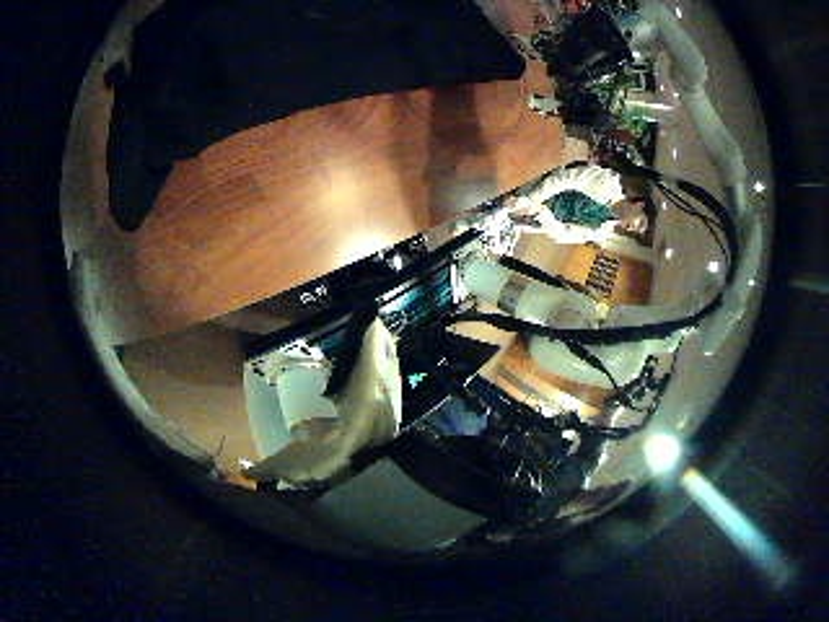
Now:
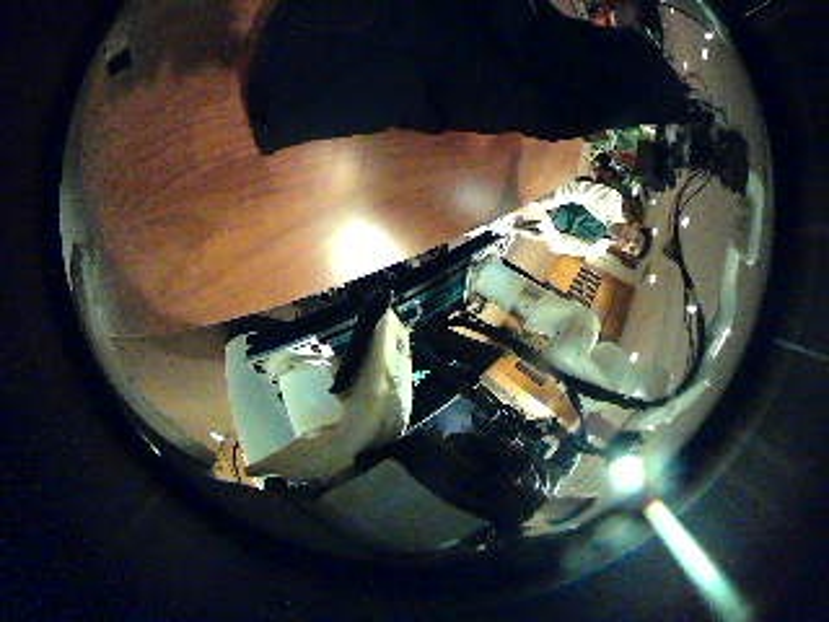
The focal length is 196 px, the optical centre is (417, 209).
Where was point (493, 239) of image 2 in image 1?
[474, 236]
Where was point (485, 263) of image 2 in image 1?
[470, 260]
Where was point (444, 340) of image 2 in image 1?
[439, 341]
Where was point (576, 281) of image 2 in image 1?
[593, 269]
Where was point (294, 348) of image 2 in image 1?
[285, 351]
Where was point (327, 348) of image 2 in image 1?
[317, 351]
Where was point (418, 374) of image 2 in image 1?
[415, 376]
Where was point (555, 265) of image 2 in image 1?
[570, 257]
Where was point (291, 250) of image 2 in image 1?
[259, 253]
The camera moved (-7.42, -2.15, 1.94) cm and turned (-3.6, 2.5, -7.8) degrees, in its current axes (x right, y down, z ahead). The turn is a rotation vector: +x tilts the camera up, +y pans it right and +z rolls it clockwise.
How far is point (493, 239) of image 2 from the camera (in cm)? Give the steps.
Same point in image 1: (474, 236)
Lens distortion: small
Corrected for the turn = (474, 236) rotated by (3.6, -2.5, 7.8) degrees = (461, 230)
Parallax in x = 461 − 493 = -32 px
Pixels from centre = 461 − 417 = 44 px
Depth = (focal length × move right − pixels from centre × move ahead) / parallax = (196 × (-7.42) − 44 × 1.94) / (-32) = (-1454.32 − 85.36) / (-32) = -1539.68 / (-32) = 48.1 cm
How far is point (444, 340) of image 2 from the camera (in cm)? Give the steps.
Same point in image 1: (439, 341)
Lens distortion: too large to triangulate
Depth ≈ 45.9 cm
